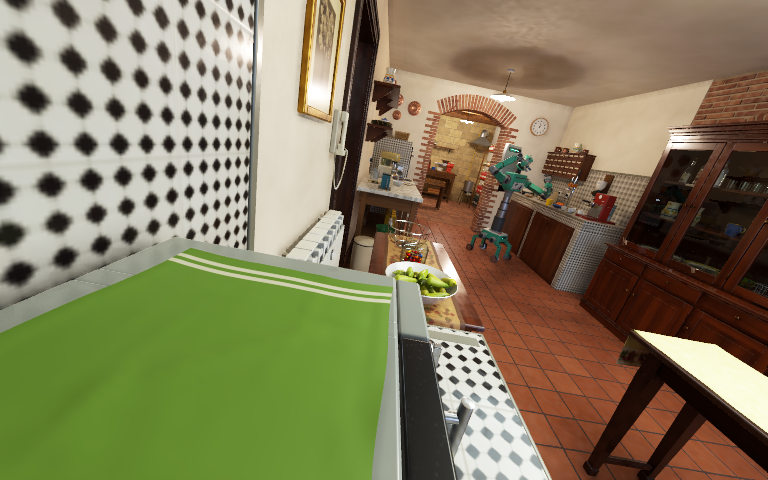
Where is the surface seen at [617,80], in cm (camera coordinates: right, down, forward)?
(272.0, -185.8, 324.5)

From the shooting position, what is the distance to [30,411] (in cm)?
13.8

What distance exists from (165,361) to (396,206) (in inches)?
111.38

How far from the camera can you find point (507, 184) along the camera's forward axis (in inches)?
151.27

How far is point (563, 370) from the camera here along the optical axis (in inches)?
82.18

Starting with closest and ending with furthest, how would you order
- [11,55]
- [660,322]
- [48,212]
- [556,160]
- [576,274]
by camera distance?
[11,55], [48,212], [660,322], [576,274], [556,160]

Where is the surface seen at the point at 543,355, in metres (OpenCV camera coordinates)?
(1.268, 0.918, 2.214)

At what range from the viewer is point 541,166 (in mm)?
5140

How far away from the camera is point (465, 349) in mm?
636

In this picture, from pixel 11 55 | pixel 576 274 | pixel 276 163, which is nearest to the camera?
pixel 11 55

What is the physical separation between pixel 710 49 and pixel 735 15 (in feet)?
1.865

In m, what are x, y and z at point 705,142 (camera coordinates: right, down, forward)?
(2.725, -0.826, 2.361)

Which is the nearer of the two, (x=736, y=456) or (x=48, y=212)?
(x=48, y=212)

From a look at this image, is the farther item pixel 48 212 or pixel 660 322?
pixel 660 322

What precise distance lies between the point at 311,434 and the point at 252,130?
545 millimetres

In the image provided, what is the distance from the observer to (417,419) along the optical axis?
178mm

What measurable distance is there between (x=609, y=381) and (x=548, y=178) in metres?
2.481

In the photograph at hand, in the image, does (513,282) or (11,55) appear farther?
(513,282)

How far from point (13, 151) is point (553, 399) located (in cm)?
236.5

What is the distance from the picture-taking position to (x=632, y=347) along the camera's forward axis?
1.288 metres

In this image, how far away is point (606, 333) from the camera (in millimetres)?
2746

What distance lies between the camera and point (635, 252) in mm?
2804

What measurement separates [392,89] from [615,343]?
3210mm
